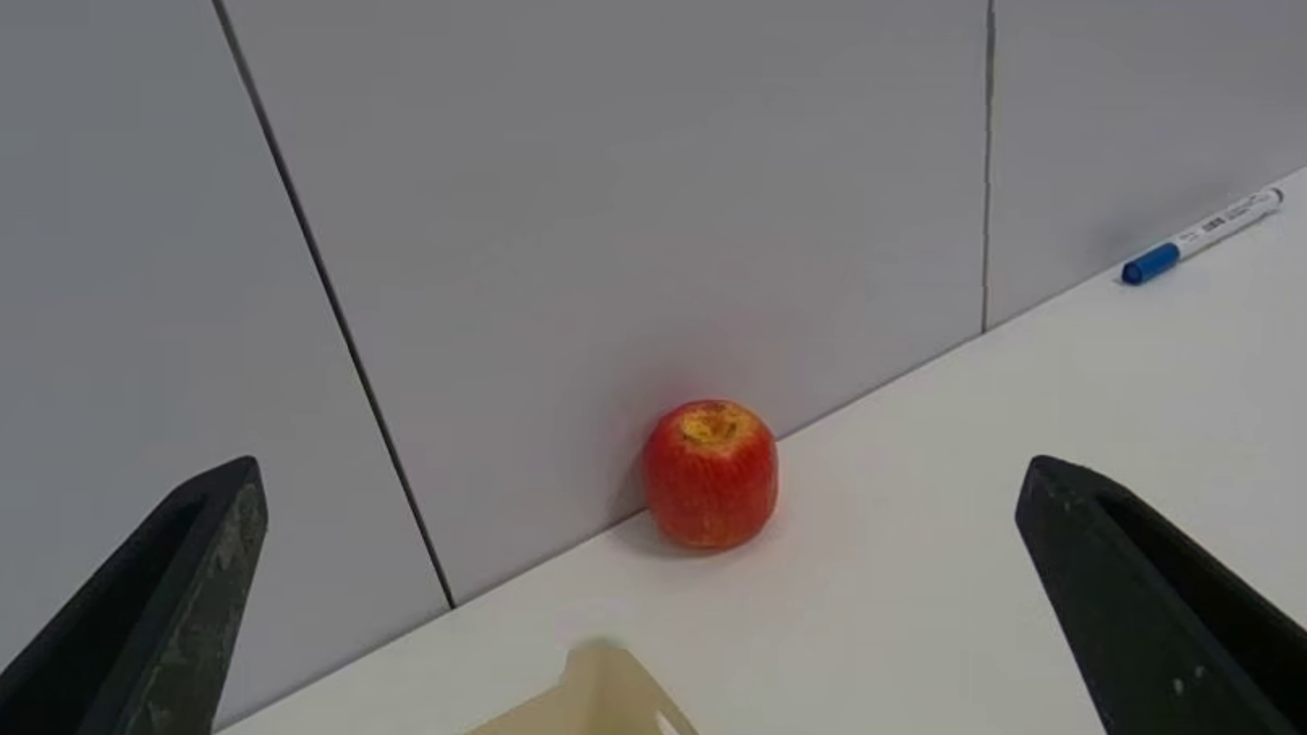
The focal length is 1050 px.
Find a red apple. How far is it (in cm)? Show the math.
Location: (709, 455)
Edge pixels: (709, 400), (709, 548)
Span in the image = 548 - 400 = 148 px
True span ≈ 8.2 cm
Depth = focal length · true span / span in the image = 1050 · 8.2 / 148 = 58.2 cm
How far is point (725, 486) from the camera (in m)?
0.560
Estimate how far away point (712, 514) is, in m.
0.567
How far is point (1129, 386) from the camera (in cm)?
62.7
